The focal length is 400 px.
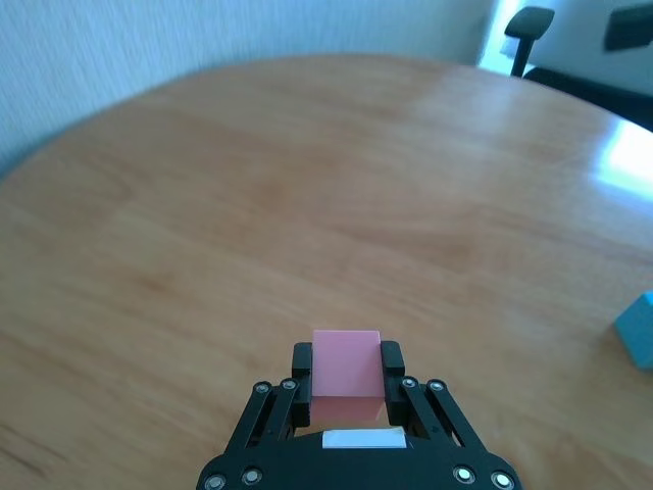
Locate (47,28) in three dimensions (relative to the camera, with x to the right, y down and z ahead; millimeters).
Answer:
(-216, -174, 313)

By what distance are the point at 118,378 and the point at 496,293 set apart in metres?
0.220

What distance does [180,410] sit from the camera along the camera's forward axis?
195 mm

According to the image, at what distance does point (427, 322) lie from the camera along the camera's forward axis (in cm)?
23.2

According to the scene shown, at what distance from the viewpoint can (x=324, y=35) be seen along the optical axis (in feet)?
1.908

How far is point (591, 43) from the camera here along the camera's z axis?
1.082m

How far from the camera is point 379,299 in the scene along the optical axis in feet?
0.793

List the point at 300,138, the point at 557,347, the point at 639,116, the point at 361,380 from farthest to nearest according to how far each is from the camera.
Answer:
the point at 639,116 > the point at 300,138 > the point at 557,347 > the point at 361,380

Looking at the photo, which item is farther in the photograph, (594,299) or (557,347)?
(594,299)

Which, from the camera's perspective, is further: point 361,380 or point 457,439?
point 361,380

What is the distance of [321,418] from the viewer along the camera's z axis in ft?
0.583

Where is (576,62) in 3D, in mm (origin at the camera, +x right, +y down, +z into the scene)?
(725, -529, 1126)

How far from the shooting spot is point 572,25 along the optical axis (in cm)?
108.1

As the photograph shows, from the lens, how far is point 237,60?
47.8cm

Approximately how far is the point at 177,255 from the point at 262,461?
0.187m

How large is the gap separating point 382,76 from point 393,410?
1.259 ft

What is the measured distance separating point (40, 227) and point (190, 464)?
0.659 ft

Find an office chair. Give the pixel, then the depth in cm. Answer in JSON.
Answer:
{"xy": [531, 25], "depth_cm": 98.7}
